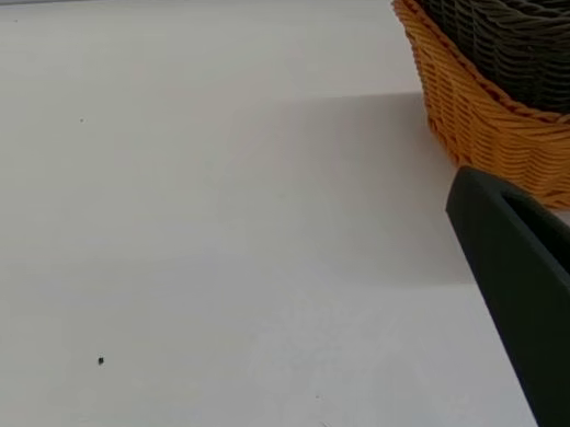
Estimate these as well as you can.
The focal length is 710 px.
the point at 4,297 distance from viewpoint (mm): 377
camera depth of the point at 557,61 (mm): 399
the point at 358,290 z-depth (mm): 413
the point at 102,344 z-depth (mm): 361
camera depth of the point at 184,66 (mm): 589
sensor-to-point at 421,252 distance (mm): 443
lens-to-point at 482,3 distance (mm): 416
